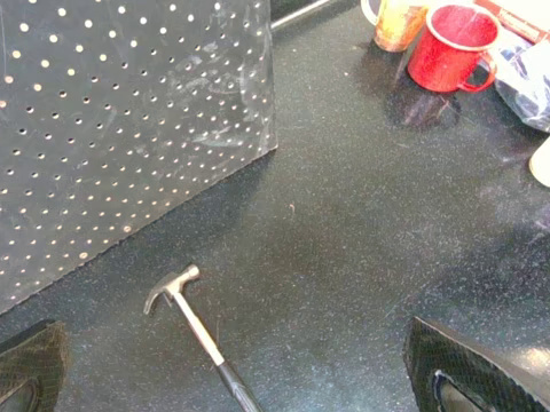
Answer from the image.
Which one is less deep in the scene, pixel (252, 118) or pixel (190, 377)?
pixel (190, 377)
Pixel (306, 365) is it farther from camera than pixel (180, 38)? Reply YES or NO.
YES
Are the camera and pixel (220, 238) separated by more than 22 centimetres? Reply YES or NO.
YES
Is pixel (63, 212) set back farther from the camera than pixel (340, 315)? Reply YES or NO.
NO
Checking: how far is pixel (190, 377) from pixel (220, 238), in centimetres? Number only.
14.3
Between pixel (180, 38) and pixel (306, 365), how far is it, in centimetres? Number only.
31.2
